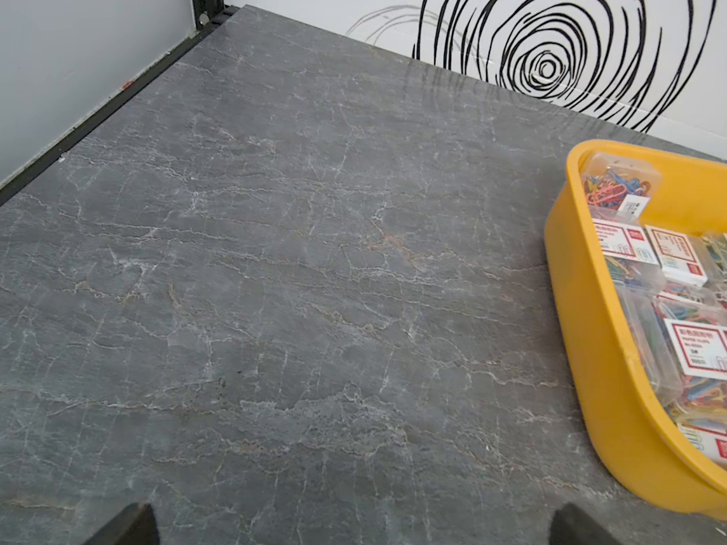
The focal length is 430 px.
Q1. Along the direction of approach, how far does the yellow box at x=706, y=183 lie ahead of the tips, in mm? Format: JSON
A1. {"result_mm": 272}

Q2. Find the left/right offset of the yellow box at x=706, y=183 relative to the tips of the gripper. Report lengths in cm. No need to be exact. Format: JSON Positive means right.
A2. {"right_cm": 28}

